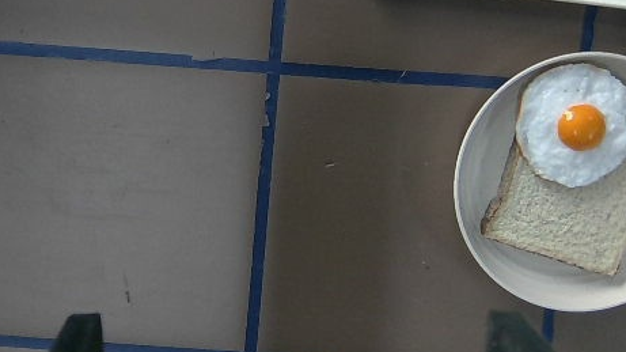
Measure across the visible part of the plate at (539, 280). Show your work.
True size: about 19.4 cm
Edge pixels: (562, 56), (562, 310)
Size in pixels = 310 - 56 = 254 px
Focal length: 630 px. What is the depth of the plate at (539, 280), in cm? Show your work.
Distance = focal length * true size / size in pixels = 630 * 19.4 / 254 = 48.1 cm
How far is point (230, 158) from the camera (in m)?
0.497
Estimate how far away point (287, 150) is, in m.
0.496
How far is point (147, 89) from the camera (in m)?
0.492
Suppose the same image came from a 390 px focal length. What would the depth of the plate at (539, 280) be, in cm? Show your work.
Distance = focal length * true size / size in pixels = 390 * 19.4 / 254 = 29.8 cm
